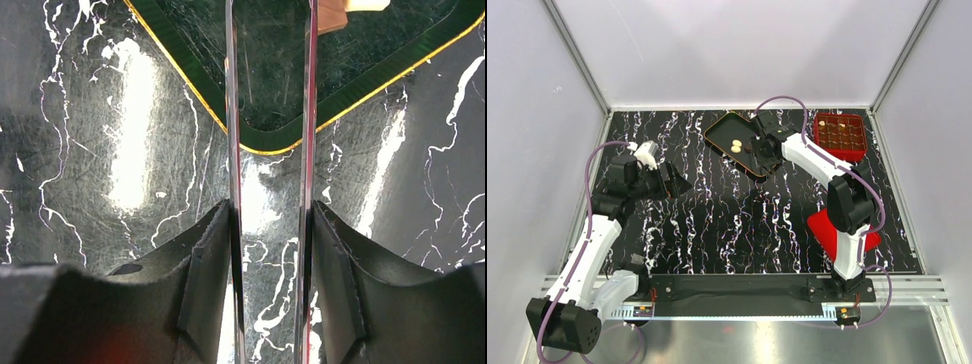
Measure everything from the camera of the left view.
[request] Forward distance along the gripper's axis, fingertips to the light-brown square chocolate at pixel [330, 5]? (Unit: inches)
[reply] 4.3 inches
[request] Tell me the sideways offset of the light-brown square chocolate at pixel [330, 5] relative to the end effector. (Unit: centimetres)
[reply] right by 3.4 centimetres
